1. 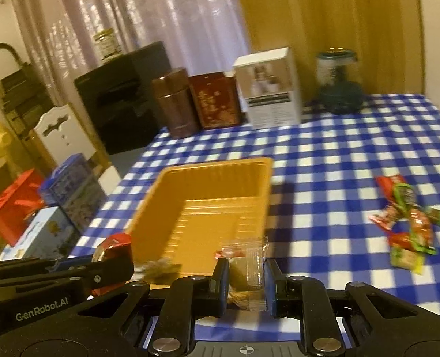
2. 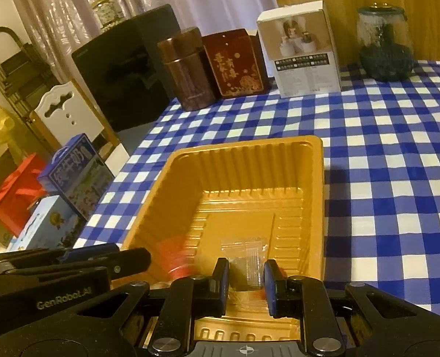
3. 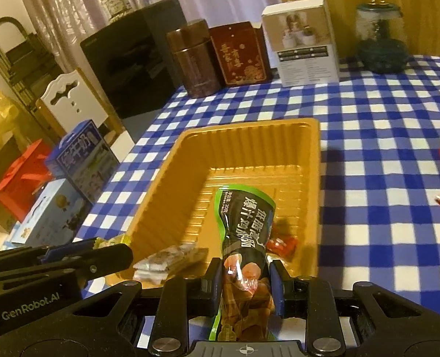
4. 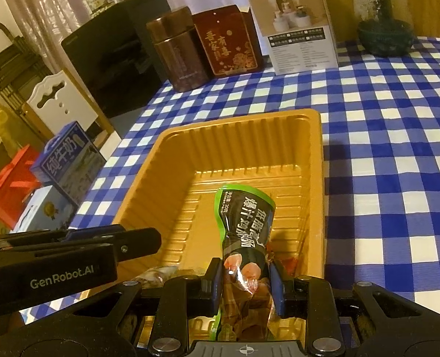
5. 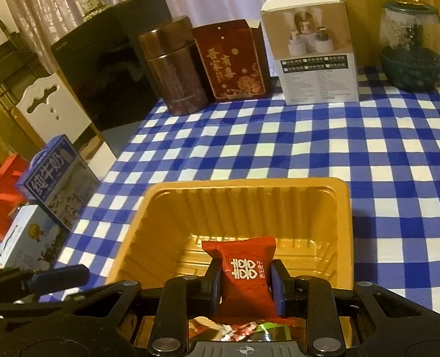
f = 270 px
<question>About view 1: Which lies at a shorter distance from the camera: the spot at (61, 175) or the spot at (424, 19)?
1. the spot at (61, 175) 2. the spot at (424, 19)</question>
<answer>2.</answer>
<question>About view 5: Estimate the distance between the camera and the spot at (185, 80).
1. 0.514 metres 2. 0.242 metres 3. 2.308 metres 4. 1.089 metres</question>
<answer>1.</answer>
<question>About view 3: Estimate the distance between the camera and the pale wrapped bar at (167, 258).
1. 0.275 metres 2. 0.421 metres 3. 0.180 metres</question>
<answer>1.</answer>
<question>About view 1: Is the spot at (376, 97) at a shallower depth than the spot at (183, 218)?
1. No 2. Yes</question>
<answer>1.</answer>
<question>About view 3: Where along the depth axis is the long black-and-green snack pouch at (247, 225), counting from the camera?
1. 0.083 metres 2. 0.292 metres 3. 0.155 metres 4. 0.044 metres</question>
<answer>3.</answer>
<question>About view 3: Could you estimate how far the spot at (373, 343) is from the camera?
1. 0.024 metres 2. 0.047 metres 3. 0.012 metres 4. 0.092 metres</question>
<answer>2.</answer>
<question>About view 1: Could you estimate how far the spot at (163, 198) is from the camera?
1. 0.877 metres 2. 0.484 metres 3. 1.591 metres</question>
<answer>2.</answer>
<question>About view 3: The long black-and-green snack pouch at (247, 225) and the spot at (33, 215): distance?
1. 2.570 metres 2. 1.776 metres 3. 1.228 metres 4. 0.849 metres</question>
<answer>4.</answer>
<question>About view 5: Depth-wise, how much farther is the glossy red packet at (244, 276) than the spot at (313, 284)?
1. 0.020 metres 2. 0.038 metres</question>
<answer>2.</answer>
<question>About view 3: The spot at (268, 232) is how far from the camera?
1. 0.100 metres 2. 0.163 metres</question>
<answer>2.</answer>
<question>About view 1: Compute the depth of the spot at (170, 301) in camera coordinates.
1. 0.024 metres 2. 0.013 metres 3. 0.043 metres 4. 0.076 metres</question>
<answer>4.</answer>
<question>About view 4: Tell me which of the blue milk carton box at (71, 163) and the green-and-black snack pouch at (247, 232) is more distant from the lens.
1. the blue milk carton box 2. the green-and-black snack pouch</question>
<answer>1.</answer>
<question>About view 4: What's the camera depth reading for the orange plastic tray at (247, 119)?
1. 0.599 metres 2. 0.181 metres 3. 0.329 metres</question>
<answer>3.</answer>
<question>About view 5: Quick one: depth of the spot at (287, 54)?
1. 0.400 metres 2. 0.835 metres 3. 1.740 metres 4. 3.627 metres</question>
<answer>1.</answer>
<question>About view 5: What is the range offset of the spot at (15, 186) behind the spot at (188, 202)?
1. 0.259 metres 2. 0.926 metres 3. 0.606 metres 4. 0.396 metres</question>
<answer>4.</answer>
